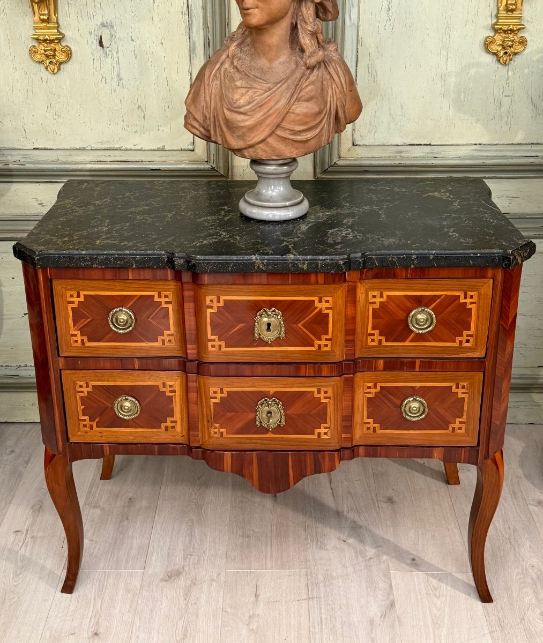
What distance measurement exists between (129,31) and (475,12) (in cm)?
110

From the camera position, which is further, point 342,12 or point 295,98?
point 342,12

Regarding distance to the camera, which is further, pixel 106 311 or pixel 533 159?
pixel 533 159

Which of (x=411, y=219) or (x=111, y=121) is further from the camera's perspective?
(x=111, y=121)

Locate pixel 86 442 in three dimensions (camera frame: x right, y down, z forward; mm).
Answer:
(-508, 333, 2225)

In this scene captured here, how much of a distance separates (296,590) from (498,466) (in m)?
0.70

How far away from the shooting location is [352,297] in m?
2.03

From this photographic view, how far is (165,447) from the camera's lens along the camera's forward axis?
2230 mm

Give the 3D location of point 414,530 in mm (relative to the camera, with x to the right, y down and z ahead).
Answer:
(462, 676, 2631)

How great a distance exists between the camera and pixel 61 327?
207 cm

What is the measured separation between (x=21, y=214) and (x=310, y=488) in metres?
1.40

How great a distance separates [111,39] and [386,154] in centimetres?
97

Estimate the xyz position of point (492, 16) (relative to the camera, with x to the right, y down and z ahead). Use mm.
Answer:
(698, -963, 2566)

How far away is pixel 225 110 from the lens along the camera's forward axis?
6.98 feet

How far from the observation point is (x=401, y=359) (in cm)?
210

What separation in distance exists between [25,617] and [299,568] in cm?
81

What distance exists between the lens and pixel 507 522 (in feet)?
8.71

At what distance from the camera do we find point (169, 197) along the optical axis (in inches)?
95.0

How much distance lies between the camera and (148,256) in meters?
1.98

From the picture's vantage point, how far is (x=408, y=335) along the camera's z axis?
6.77 feet

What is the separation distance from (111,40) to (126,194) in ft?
1.84
